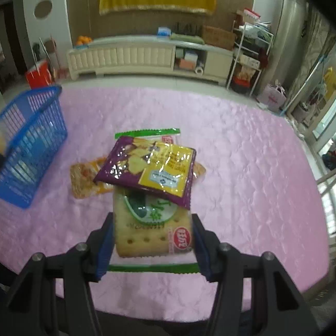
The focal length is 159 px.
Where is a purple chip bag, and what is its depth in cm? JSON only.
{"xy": [149, 165], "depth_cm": 10.9}
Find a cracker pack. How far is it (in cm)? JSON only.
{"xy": [152, 227], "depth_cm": 9.2}
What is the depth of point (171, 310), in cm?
16.4
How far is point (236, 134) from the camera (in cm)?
34.7
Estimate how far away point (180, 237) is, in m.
0.089
